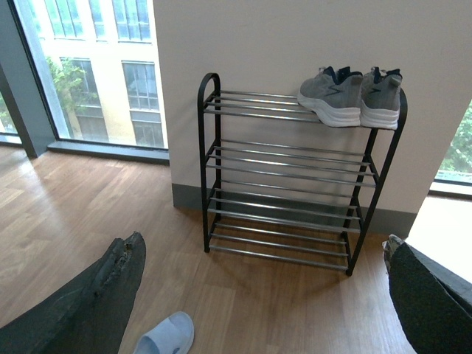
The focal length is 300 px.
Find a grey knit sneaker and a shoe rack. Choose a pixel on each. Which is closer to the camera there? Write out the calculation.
Grey knit sneaker: at (332, 94), depth ≈ 59.4 cm
Shoe rack: at (297, 231), depth ≈ 102.7 cm
Compare the depths: 59.4 < 102.7
Answer: grey knit sneaker
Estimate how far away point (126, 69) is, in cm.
135.4
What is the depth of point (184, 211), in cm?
113.0
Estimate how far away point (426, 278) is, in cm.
7.9
